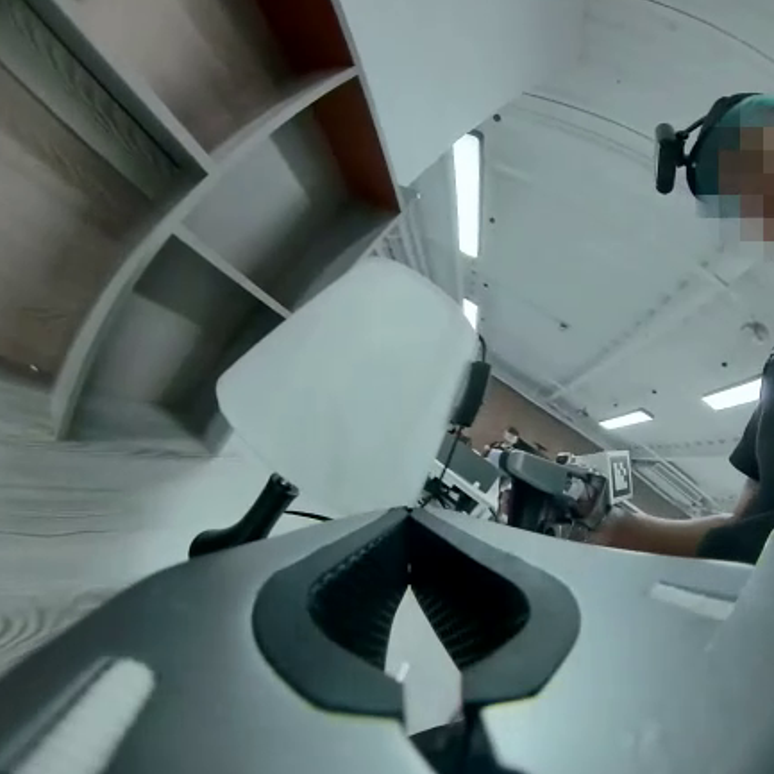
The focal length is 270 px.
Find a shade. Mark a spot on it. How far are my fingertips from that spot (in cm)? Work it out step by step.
Where the fingertips would meet: at (426, 506), depth: about 11.0 cm
Shade: at (349, 397), depth: about 17.1 cm
Forward = object depth - fingertip depth = 17.1 - 11.0 = 6.1 cm
Right of the fingertips: about -4.6 cm
Down from the fingertips: about -4.3 cm
Total distance = sqrt(forward^2 + right^2 + down^2) = sqrt(6.1^2 + (-4.6)^2 + (-4.3)^2) = 8.8 cm
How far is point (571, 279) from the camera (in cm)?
225.6
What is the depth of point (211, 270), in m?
0.351
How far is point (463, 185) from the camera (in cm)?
160.3
